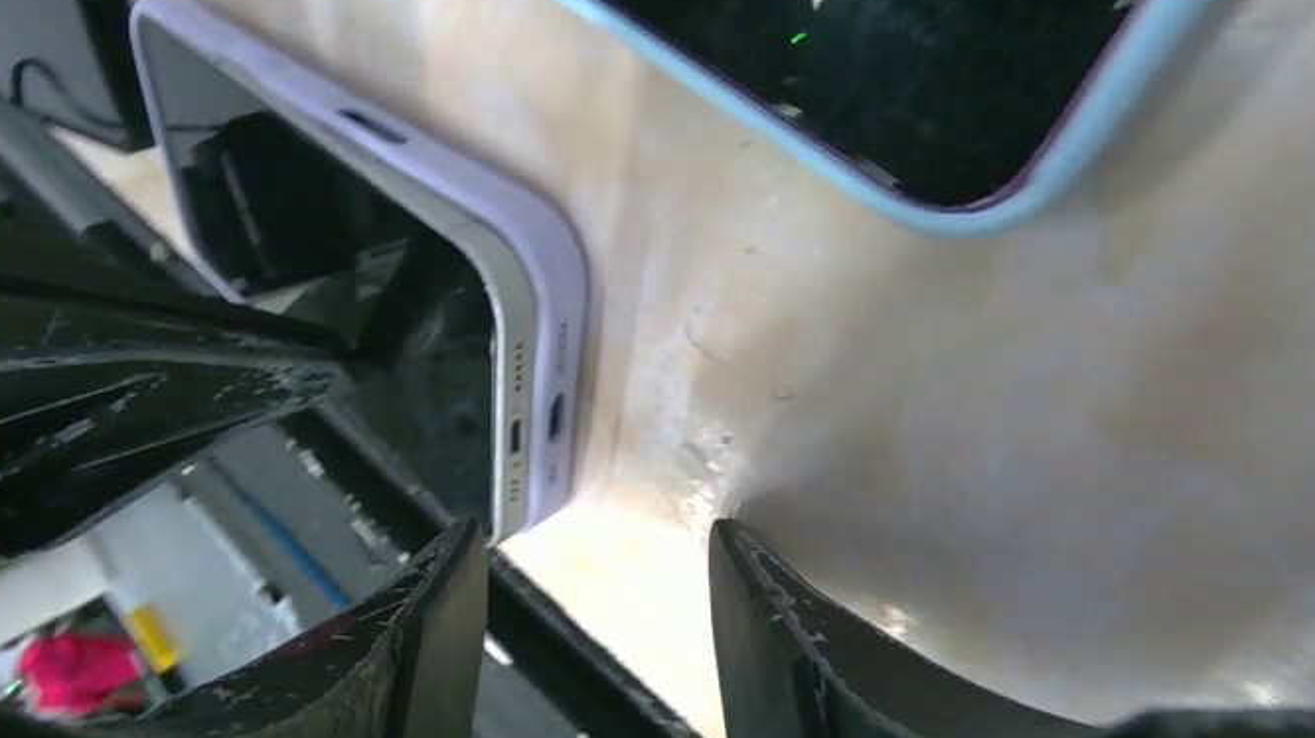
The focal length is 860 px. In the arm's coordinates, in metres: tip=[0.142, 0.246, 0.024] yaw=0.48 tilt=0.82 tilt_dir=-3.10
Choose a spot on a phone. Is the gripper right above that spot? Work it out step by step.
Phone: at (360, 229)
Spot straight below the gripper: (663, 496)
Error right in the image ≈ -0.068 m
Error up in the image ≈ 0.039 m
Image right, in the arm's axes = (cos(yaw), sin(yaw)) = (cos(0.48), sin(0.48)) = (0.887, 0.462)
Image up, in the arm's axes = (-sin(yaw), cos(yaw)) = (-0.462, 0.887)
Move = error right · image right + error up · image up = -0.068 · (0.887, 0.462) + 0.039 · (-0.462, 0.887) = (-0.078, 0.003) m
Goal = tip + move = (0.142, 0.246) + (-0.078, 0.003) = (0.064, 0.249) m
Length of the move = √((-0.078)² + 0.003²) = 0.078 m
Lined up (within 0.02 m)? 0.078 ≥ 0.02, so no
